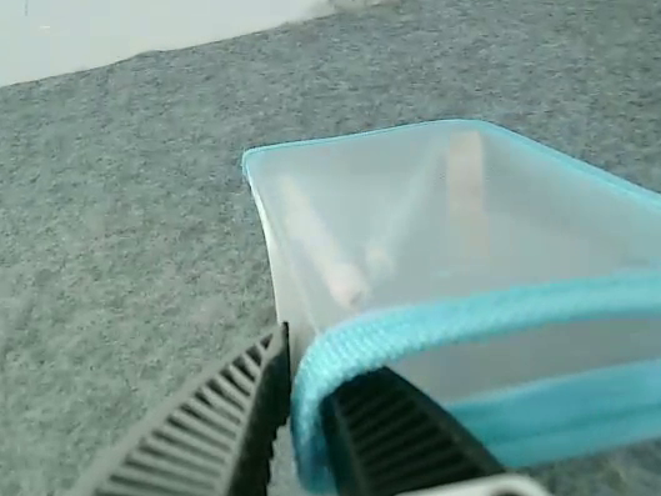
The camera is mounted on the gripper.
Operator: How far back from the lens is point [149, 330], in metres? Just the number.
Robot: 0.256
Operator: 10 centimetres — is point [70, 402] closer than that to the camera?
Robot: No
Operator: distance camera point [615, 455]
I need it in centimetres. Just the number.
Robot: 18.3
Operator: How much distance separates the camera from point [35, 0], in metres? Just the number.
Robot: 0.403
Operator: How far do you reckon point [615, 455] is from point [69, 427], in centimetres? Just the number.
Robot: 20.2
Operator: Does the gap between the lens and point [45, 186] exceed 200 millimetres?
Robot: Yes
